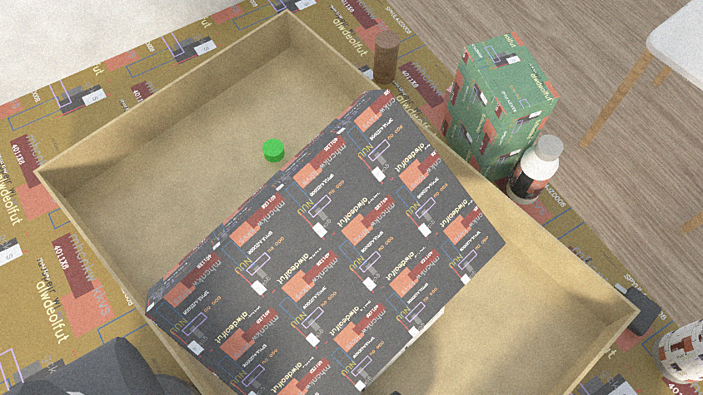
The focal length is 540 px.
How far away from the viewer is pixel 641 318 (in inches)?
25.25

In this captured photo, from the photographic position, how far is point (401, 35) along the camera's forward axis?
0.859 meters

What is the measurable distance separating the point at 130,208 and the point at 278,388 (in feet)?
1.178

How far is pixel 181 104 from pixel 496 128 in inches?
16.92

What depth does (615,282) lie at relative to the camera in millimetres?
677

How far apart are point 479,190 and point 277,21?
375 mm

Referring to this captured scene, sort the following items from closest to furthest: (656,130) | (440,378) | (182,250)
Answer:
(440,378), (182,250), (656,130)

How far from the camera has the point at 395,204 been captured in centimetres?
49.3

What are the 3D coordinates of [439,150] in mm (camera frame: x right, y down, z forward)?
(113, -60, 694)

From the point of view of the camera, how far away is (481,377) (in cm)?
62.2

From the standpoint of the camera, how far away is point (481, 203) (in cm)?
69.5

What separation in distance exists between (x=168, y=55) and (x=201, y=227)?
0.997ft

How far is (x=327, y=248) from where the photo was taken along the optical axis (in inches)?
18.85

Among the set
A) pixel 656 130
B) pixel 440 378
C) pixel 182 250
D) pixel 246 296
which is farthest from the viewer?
pixel 656 130

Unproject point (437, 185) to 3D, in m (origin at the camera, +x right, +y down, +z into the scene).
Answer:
(0.080, -0.011, 0.503)

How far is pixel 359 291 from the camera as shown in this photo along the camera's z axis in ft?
1.626

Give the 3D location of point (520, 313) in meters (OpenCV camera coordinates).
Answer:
(0.205, 0.141, 0.655)

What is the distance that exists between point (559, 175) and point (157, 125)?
1281mm

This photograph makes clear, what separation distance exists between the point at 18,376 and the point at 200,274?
343 mm

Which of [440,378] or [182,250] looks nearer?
[440,378]

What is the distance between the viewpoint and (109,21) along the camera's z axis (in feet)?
2.569

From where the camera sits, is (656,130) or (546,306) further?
(656,130)
